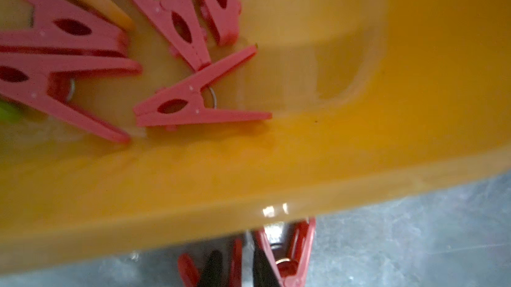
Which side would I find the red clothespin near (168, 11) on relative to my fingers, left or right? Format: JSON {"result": "left"}
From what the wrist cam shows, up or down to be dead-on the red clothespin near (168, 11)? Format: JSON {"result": "up"}
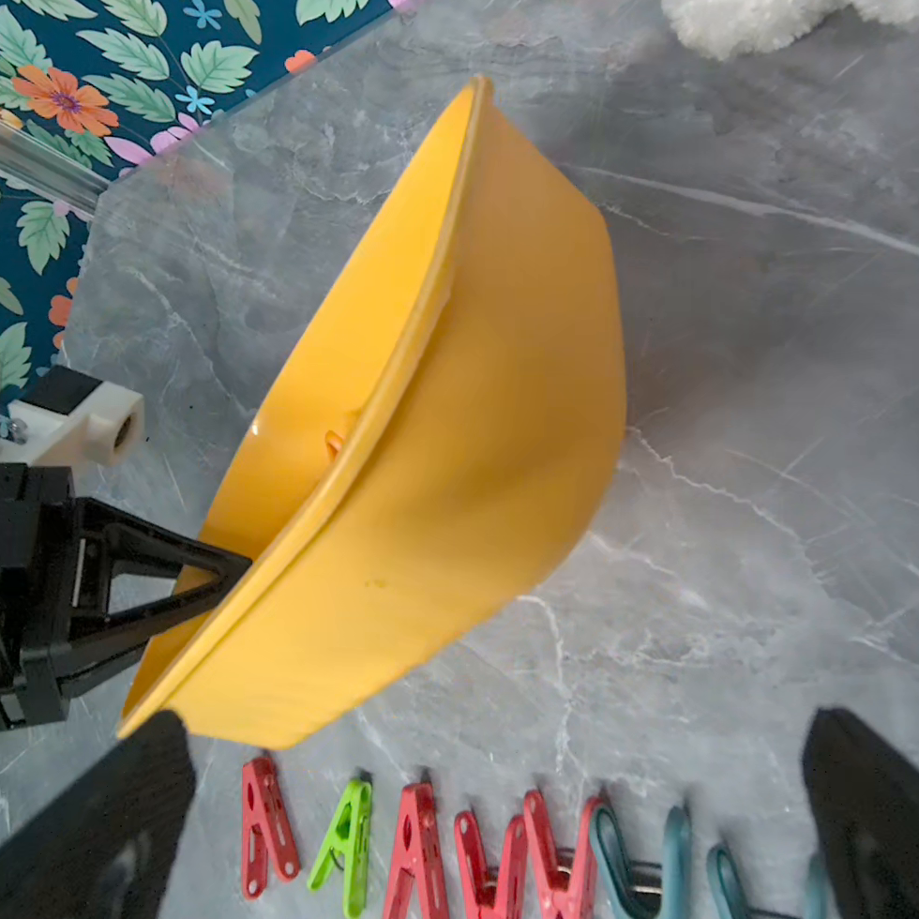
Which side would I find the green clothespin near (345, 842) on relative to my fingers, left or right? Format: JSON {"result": "left"}
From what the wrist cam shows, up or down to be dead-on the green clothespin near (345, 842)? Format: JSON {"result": "down"}
